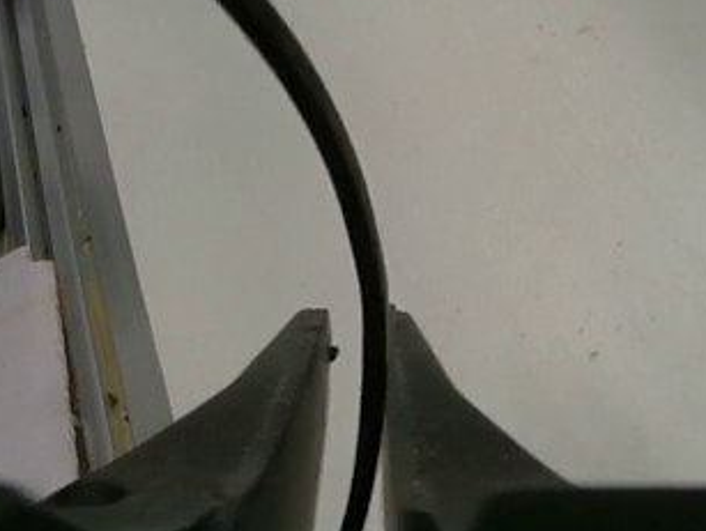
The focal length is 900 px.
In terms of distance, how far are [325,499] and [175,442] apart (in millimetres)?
195

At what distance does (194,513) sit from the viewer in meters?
0.068

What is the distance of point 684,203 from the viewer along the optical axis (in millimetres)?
291

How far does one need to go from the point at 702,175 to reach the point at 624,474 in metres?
0.107

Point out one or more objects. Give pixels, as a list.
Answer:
- thin black cable (320, 129)

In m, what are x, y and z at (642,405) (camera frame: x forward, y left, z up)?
(0.259, -0.084, -0.041)

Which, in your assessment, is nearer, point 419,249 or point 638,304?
point 638,304

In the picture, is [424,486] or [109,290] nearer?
[424,486]

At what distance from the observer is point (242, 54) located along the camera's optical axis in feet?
1.378

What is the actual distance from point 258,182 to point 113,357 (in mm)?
89

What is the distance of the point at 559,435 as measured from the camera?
26.3 cm

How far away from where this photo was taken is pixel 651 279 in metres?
0.281

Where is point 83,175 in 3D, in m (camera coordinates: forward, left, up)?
(0.416, 0.123, 0.041)

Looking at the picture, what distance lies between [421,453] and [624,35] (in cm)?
29.2

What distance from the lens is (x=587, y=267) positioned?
29.1cm

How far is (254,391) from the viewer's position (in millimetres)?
107

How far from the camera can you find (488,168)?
32.9 cm
